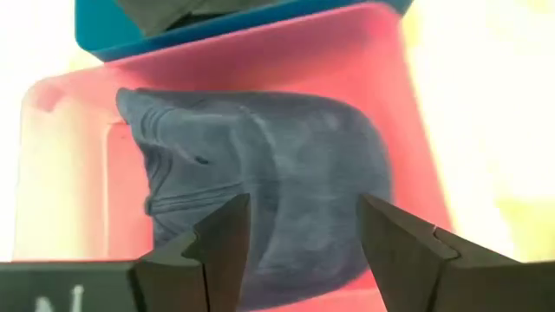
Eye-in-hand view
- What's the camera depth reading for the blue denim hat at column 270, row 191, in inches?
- approx. 6.7 inches
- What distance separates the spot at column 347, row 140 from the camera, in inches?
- approx. 7.0 inches
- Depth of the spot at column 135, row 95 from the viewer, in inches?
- approx. 7.6 inches
